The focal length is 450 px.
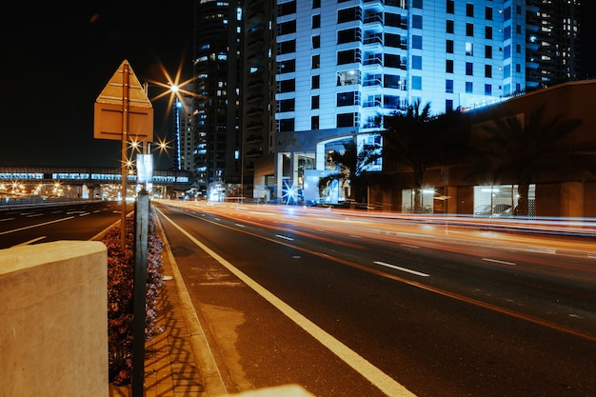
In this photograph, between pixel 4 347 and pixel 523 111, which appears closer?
pixel 4 347

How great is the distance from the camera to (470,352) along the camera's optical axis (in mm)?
5395

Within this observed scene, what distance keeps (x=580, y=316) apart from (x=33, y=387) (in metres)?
7.45

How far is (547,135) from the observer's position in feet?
82.8

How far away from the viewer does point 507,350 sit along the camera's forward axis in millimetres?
5453

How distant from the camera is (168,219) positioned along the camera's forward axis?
113 feet

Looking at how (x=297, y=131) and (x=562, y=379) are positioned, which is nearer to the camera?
(x=562, y=379)

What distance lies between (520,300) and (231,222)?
2555cm

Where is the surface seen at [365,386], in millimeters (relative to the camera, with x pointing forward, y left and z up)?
(4422, -652, -1823)

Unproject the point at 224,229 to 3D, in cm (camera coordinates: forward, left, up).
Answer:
(2467, 400, -170)

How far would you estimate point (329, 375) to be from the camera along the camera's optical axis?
15.4 ft

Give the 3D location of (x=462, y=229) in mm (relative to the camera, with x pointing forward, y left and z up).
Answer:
(26359, -9516, -1820)

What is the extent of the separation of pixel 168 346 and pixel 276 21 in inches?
2919

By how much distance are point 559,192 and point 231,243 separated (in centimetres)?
2026

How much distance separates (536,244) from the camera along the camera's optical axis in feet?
61.4

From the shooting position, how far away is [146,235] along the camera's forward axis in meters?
3.23

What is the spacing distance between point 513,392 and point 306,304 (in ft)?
13.2

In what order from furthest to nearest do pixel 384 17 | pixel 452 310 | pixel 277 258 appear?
pixel 384 17 → pixel 277 258 → pixel 452 310

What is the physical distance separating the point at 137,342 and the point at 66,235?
1768 cm

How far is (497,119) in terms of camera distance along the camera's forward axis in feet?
94.3

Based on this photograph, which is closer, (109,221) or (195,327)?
(195,327)

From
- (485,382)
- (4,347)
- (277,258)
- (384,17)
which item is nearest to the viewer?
(4,347)

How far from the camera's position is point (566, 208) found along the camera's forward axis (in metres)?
26.4
